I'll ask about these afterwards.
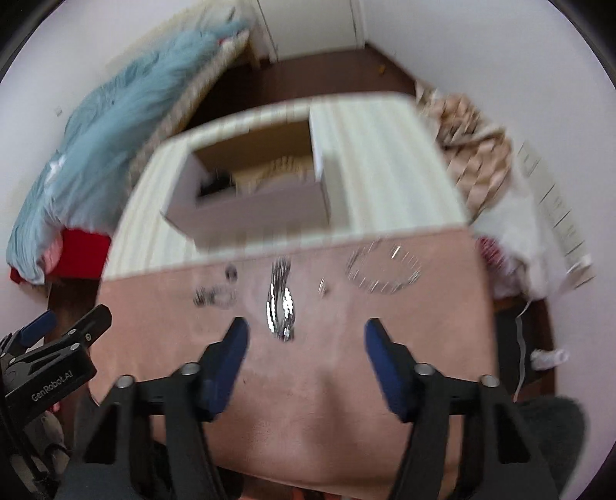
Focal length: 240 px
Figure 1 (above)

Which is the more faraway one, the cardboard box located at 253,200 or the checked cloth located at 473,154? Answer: the checked cloth
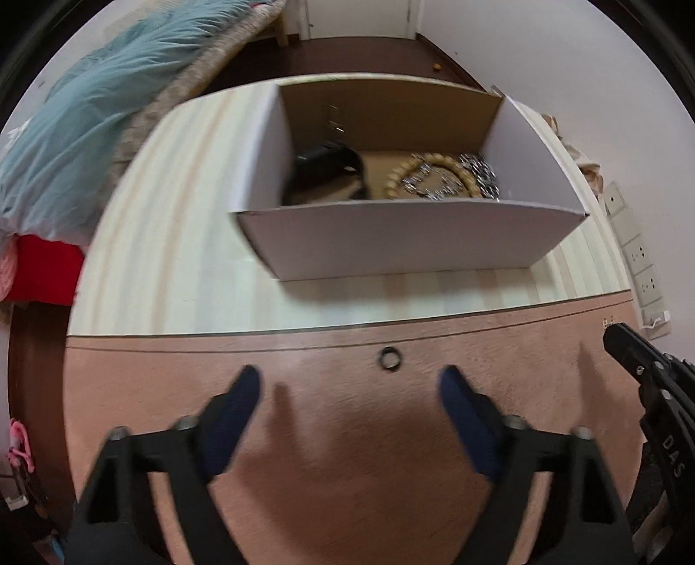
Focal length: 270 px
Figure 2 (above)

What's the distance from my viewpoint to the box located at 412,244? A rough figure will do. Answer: 0.13 meters
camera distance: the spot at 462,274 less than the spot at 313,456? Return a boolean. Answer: false
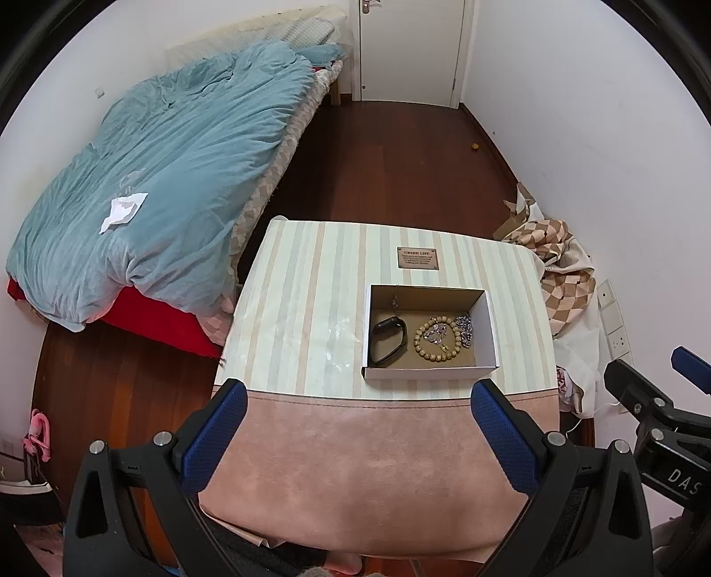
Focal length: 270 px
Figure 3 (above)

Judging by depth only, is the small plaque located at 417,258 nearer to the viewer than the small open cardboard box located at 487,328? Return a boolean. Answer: false
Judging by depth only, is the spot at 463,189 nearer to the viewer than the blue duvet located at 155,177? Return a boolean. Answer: false
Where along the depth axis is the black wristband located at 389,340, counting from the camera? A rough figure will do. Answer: 0.41 meters
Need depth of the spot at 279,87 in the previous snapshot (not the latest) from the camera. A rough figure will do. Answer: 0.14 meters
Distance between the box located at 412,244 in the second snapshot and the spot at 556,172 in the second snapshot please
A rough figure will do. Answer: 0.11 meters
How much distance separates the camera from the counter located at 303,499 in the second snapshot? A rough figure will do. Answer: 0.12 meters
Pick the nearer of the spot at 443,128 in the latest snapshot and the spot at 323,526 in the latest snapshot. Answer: the spot at 323,526 in the latest snapshot
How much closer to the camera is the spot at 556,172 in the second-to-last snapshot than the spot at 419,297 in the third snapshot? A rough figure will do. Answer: 0.29 meters
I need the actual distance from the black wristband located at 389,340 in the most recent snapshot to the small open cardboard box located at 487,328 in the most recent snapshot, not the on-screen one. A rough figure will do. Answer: 0.15 meters
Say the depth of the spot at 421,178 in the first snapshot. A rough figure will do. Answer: 0.26 meters
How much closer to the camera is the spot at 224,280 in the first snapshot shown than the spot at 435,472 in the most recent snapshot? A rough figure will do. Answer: 0.06 meters
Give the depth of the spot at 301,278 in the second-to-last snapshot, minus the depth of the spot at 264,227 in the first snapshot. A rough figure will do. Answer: -0.11 meters
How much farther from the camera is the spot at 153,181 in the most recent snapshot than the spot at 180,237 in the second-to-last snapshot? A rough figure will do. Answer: 0.22 meters
